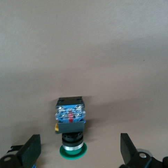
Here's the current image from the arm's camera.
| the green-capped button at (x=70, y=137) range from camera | 7 inches. |
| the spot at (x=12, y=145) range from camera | 8 inches. |
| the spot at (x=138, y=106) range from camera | 8 inches. |
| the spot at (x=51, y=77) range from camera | 7 inches. |
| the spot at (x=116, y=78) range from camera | 7 inches. |
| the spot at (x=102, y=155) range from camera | 9 inches. |
